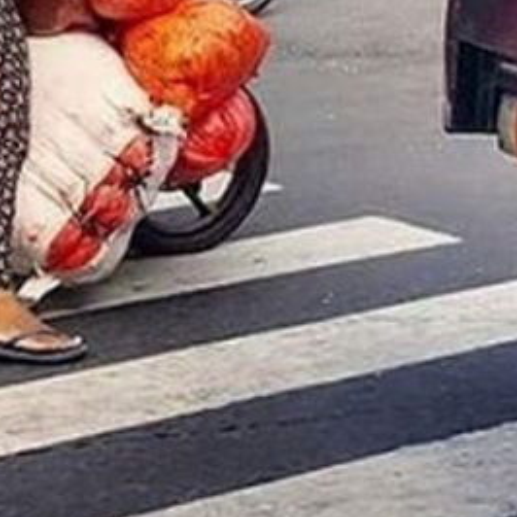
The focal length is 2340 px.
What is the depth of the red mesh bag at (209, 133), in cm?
641.0
